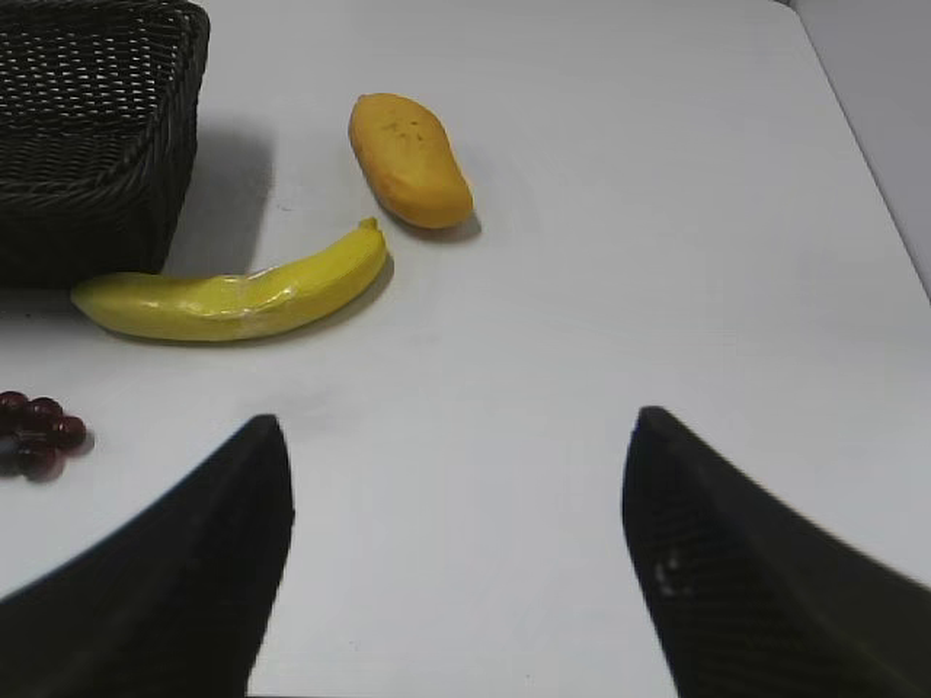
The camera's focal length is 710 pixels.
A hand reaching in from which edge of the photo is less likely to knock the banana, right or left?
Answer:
right
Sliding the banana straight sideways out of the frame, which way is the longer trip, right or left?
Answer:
right
